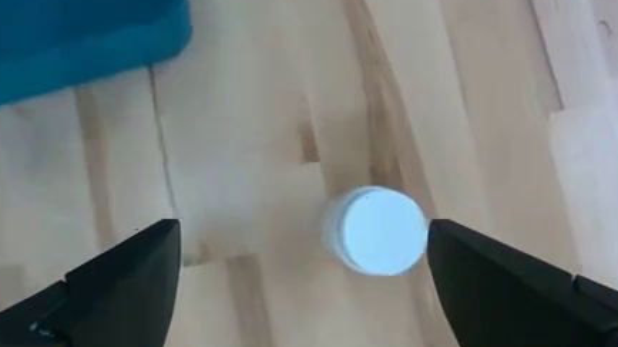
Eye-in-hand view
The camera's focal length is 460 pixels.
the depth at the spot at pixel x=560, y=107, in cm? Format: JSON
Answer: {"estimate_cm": 27.9}
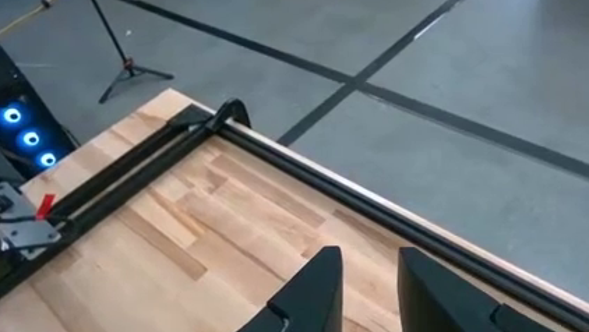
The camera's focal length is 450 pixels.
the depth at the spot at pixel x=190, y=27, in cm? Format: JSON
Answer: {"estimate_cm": 308.6}
